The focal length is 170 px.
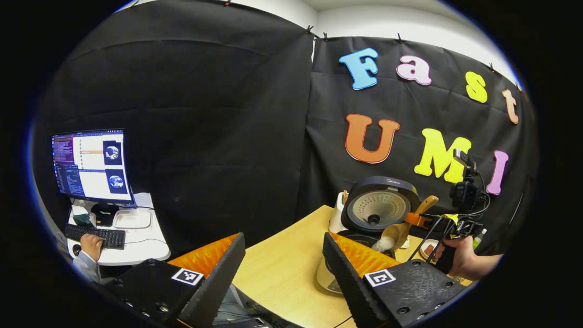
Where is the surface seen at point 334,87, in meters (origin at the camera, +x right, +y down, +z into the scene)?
(0.286, -0.572, 0.987)

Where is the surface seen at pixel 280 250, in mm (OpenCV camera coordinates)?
(-40, 360, 550)

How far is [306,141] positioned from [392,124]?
55.9 cm

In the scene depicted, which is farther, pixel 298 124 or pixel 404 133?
pixel 298 124

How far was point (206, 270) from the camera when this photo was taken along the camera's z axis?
0.075 meters

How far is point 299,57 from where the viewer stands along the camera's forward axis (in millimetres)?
893

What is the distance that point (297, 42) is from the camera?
0.845 m

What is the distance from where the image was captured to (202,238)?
2.573 ft

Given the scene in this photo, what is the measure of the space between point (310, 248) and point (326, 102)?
0.943 m

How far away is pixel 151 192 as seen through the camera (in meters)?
0.567

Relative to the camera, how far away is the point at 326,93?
1009 millimetres

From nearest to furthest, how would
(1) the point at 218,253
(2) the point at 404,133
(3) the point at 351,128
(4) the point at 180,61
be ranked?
(1) the point at 218,253, (4) the point at 180,61, (2) the point at 404,133, (3) the point at 351,128

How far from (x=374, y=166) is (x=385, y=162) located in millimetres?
71

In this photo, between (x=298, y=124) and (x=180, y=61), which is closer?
(x=180, y=61)

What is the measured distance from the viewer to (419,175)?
739 mm

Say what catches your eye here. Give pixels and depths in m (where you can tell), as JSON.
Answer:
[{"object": "monitor", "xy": [91, 165]}, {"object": "rice cooker", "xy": [335, 276]}, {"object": "wooden spoon", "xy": [397, 232]}, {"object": "white holder", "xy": [336, 214]}, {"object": "wooden table", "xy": [281, 284], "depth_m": 0.389}]

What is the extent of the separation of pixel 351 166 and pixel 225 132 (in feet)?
2.390

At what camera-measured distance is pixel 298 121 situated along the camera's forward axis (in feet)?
3.342
